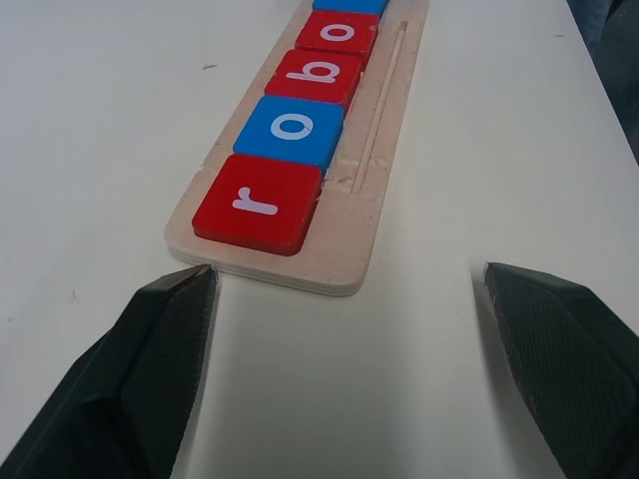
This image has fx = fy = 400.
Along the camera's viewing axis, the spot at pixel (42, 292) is 109 mm out.
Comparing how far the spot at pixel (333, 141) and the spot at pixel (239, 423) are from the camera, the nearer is the spot at pixel (239, 423).
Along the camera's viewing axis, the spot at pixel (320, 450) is 85 mm out.
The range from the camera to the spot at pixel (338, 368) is 95 mm.
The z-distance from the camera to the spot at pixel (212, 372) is 95 mm.
